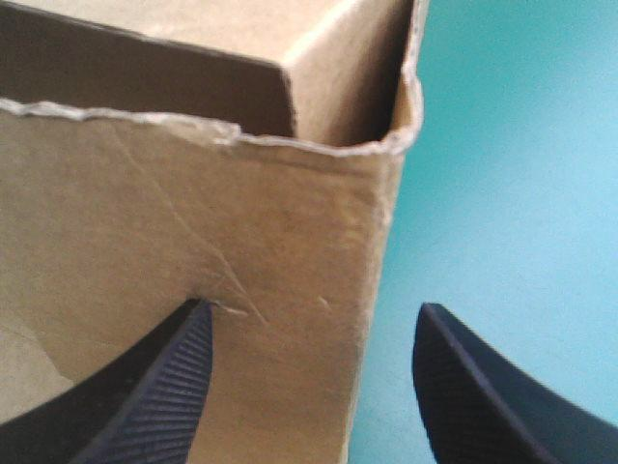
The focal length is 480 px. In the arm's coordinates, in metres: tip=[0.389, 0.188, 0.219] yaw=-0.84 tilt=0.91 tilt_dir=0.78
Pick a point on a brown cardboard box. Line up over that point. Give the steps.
Brown cardboard box: at (136, 213)
Spot straight below the gripper: (313, 335)
Error right in the picture: about -0.038 m
Error up in the picture: about 0.018 m
Picture right, in the arm's axes = (cos(yaw), sin(yaw)) = (cos(-0.84), sin(-0.84)) = (0.667, -0.745)
Picture up, in the arm's axes = (-sin(yaw), cos(yaw)) = (0.745, 0.667)
Move = error right * picture right + error up * picture up = -0.038 * (0.667, -0.745) + 0.018 * (0.745, 0.667) = (-0.012, 0.040) m
Goal = tip + move = (0.389, 0.188) + (-0.012, 0.040) = (0.377, 0.228) m
Length of the move = sqrt((-0.012)^2 + 0.040^2) = 0.042 m
Lined up to begin with (within 0.02 m)? 0.042 >= 0.02, so no
